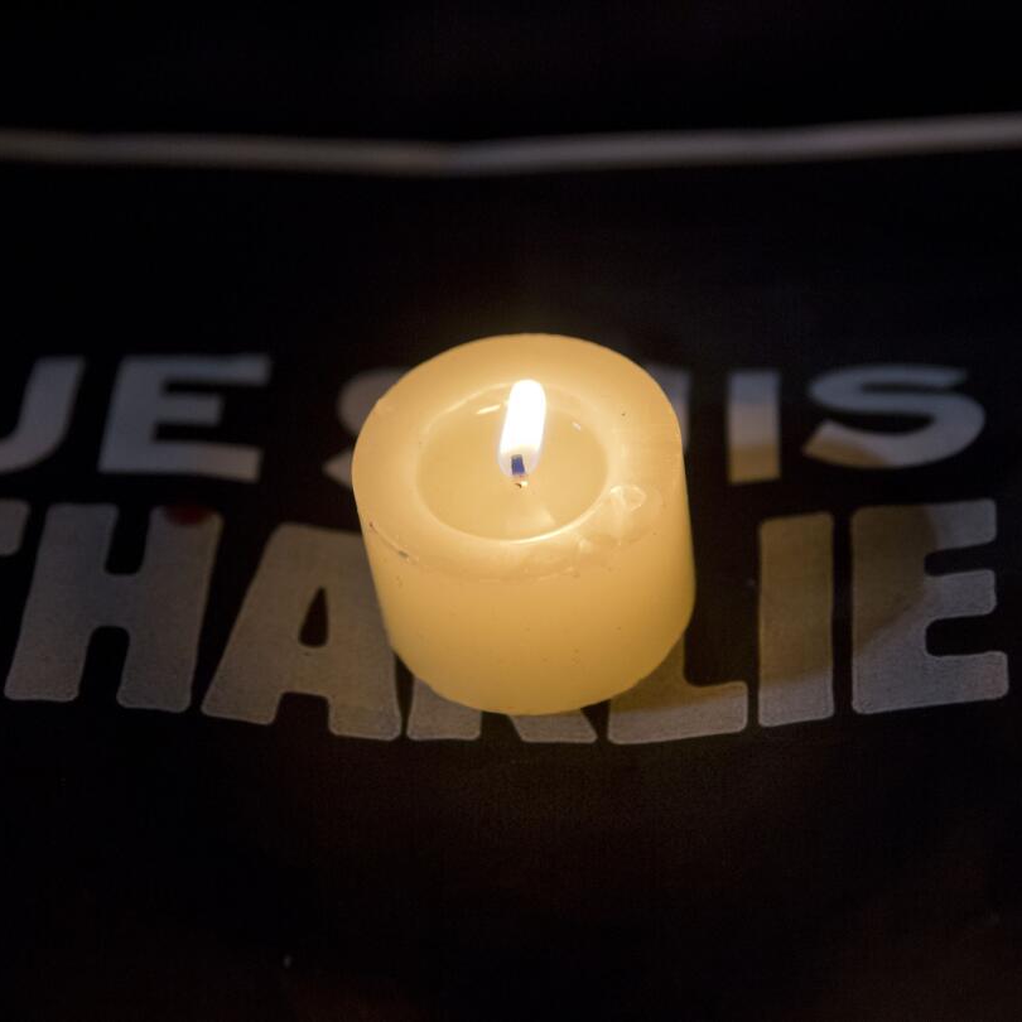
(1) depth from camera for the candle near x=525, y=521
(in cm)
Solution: Depth: 46.6 centimetres.
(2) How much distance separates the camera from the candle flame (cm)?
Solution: Estimated at 44.6 centimetres.
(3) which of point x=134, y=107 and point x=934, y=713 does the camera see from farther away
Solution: Point x=134, y=107 is further.
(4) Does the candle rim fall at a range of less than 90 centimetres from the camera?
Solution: Yes
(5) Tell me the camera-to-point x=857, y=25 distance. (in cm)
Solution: It's about 55.3 centimetres away.
